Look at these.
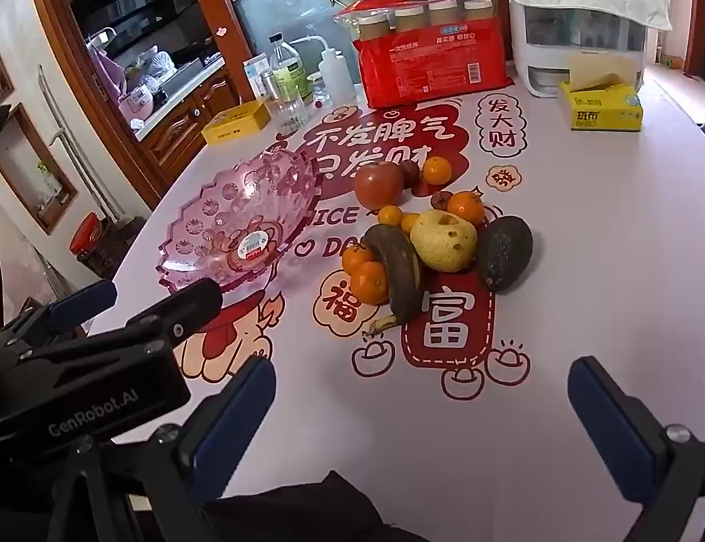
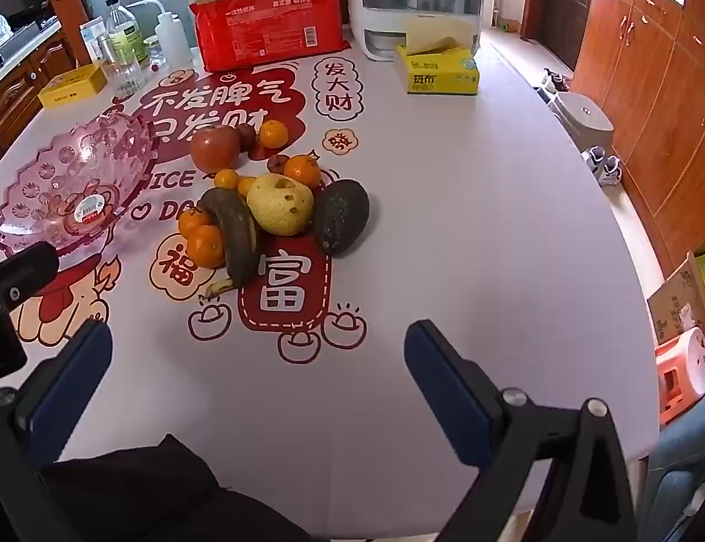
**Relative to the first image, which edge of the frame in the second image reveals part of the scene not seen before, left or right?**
Right

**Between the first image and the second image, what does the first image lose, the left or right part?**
Right

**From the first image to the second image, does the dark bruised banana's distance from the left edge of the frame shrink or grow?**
Shrink

